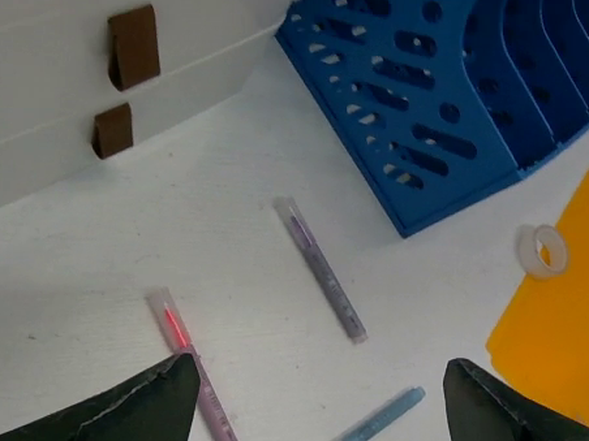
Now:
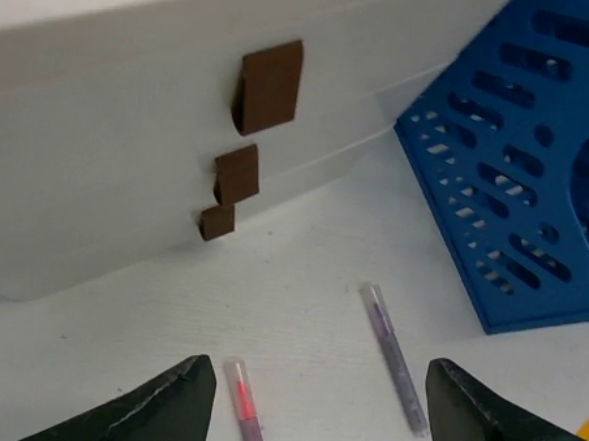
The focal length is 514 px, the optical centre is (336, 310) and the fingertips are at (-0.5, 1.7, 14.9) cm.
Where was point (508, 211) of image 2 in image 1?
[407, 102]
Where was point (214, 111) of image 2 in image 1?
out of view
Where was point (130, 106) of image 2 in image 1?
out of view
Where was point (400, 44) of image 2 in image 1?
out of view
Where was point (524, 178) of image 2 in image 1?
[417, 62]
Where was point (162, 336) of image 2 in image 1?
[71, 273]
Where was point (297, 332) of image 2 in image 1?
[218, 253]
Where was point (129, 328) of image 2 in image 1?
[30, 269]
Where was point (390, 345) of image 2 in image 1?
[314, 256]
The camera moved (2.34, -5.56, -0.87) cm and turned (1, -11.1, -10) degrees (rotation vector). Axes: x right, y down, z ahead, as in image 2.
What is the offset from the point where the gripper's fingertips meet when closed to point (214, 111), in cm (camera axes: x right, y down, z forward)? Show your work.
In image 1: out of view, so can't triangulate
Estimated depth ≈ 17.5 cm
Right of the camera = (x - centre x) × depth / focal length = (214 - 336) × 17.5 / 514 = -4.2 cm
Down from the camera = (y - centre y) × depth / focal length = (111 - 310) × 17.5 / 514 = -6.8 cm
From the fingertips = (right, down, depth) - fingertips = (-4.2, -6.8, 17.5) - (-0.5, 1.7, 14.9) = (-3.7, -8.5, 2.6) cm
Between the fingers? no
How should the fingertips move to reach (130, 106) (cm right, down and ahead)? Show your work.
In image 1: out of view, so can't triangulate
Estimated depth ≈ 14.5 cm
Right of the camera ≈ -5.9 cm
Down from the camera ≈ -5.9 cm
From the fingertips = (right, down, depth) - fingertips = (-5.9, -5.9, 14.5) - (-0.5, 1.7, 14.9) = (-5.4, -7.6, -0.4) cm
Between the fingers? no
